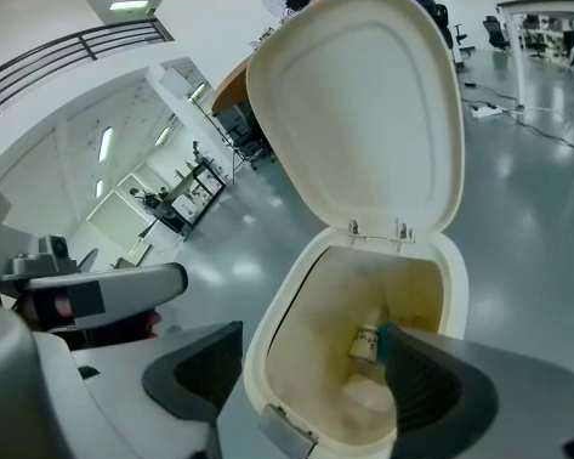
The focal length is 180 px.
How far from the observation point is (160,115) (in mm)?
4573

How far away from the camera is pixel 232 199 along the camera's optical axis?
7.220 ft

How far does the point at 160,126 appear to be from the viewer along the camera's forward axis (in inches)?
206.46

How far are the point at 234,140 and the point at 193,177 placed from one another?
810mm

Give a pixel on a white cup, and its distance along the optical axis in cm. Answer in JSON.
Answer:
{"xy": [368, 397], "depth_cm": 28.8}

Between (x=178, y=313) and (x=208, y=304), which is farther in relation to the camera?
(x=178, y=313)

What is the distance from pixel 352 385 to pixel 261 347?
0.30m

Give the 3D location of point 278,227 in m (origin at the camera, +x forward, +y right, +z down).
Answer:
(1.158, -0.054, -0.012)

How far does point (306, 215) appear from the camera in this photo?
106.3cm

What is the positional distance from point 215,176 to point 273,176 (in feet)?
4.55

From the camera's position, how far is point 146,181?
6281 mm

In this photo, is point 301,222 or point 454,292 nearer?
point 454,292

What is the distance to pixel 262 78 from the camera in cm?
15.3

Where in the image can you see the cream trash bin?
(339,332)

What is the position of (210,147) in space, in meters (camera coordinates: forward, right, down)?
(2.890, -1.288, -1.362)

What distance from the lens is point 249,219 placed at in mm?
1517

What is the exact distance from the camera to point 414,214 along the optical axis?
0.17 m

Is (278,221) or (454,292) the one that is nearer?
(454,292)

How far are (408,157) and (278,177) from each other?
1.69 m
